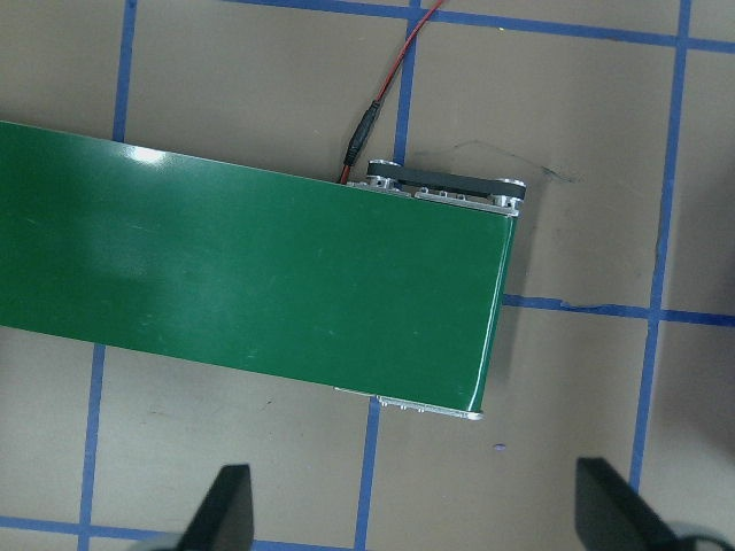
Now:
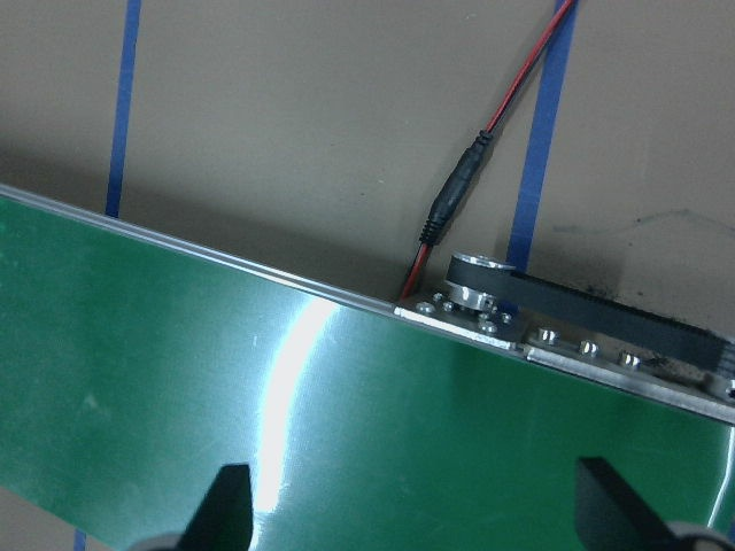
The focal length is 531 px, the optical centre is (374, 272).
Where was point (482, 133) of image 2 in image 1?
[374, 102]
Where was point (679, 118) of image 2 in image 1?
[469, 95]
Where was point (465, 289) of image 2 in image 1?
[378, 177]
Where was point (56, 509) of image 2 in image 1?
[123, 345]
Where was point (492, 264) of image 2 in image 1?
[391, 163]
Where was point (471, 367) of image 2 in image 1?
[391, 206]
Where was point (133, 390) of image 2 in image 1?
[185, 252]
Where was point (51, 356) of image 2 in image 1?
[115, 240]
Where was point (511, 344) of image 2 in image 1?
[408, 193]
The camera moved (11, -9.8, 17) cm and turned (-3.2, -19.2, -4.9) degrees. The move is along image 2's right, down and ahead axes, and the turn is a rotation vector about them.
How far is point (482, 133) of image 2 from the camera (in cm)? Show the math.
Match in image 1: (374, 102)
Lens distortion: small
With the camera's turn undone = (374, 102) rotated by (3.2, 19.2, 4.9) degrees = (578, 65)
Disparity in x = 578 - 482 = 96 px
Pixels from centre = 578 - 374 = 204 px
Depth = (focal length * move right - pixels from centre * move ahead) / disparity = (531 * 11 - 204 * 17) / 96 = (5841 - 3468) / 96 = 2373 / 96 = 24.7 cm
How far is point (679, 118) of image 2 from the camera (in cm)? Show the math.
Match in image 1: (469, 95)
Lens distortion: small
With the camera's turn undone = (469, 95) rotated by (3.2, 19.2, 4.9) degrees = (697, 53)
Disparity in y = 53 - 118 = -65 px
Pixels from centre = 53 - 272 = -219 px
Depth = (focal length * move down - pixels from centre * move ahead) / disparity = (531 * (-9.8) - (-219) * 17) / (-65) = (-5203.8 - (-3723)) / (-65) = -1480.8 / (-65) = 22.8 cm
